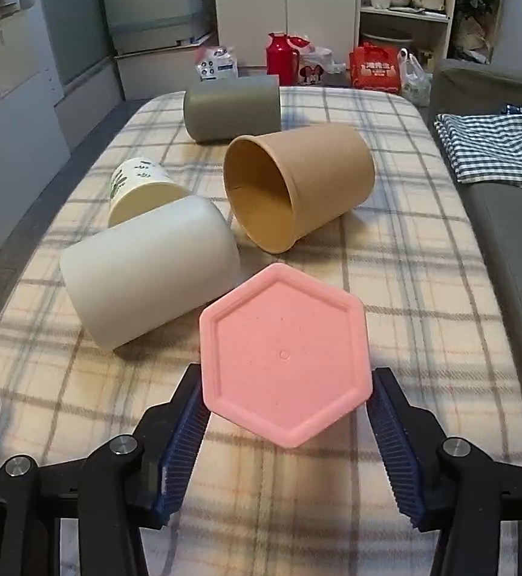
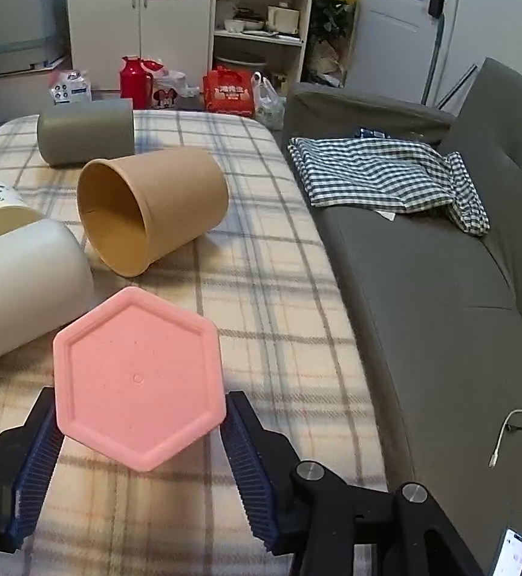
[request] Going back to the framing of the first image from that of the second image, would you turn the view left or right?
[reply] left
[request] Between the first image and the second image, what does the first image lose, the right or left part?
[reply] right
